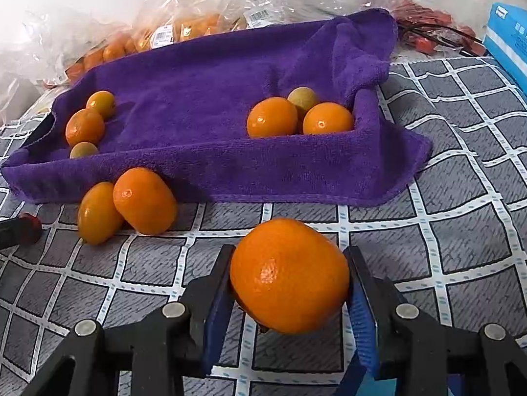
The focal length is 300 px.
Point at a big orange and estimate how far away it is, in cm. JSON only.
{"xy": [288, 276], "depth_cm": 9.0}
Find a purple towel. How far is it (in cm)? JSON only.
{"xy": [185, 99], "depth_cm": 27.2}
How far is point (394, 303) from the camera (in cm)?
8.1
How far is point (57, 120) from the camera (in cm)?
25.2
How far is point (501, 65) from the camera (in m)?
0.234
